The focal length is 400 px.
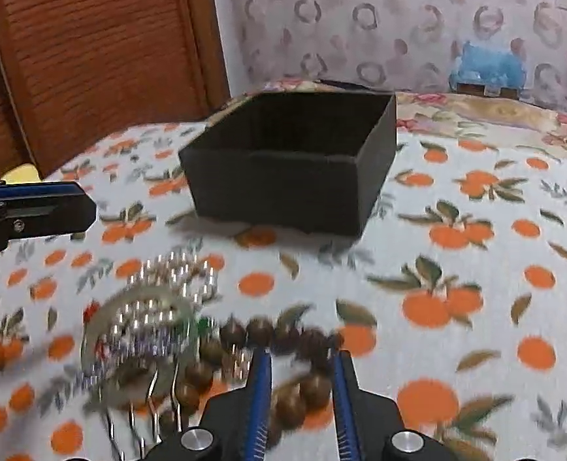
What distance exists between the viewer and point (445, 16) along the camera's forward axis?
170.1 centimetres

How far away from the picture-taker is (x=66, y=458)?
0.154 meters

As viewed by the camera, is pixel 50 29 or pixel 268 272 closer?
pixel 268 272

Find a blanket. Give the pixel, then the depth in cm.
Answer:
(532, 229), 23.8 cm

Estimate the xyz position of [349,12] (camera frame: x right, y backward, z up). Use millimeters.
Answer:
(331, -1891, 1163)

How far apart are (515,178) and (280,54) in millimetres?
2147

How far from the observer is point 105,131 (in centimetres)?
105.8

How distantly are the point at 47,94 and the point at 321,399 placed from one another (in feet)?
3.325

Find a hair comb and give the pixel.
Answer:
(137,424)

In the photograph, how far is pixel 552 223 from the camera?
0.238m

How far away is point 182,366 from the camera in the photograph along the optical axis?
18.1 cm

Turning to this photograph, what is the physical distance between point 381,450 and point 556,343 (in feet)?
0.495

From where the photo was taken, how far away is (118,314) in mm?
215

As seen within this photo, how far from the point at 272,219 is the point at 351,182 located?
2.70 inches

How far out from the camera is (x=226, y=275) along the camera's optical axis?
0.247m

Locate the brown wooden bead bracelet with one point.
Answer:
[296, 339]

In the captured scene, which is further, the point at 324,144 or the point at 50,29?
the point at 50,29

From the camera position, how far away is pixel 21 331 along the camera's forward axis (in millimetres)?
233

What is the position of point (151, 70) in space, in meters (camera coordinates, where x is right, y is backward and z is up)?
(-0.425, -1.180, 0.520)

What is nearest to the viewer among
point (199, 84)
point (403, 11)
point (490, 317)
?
point (490, 317)
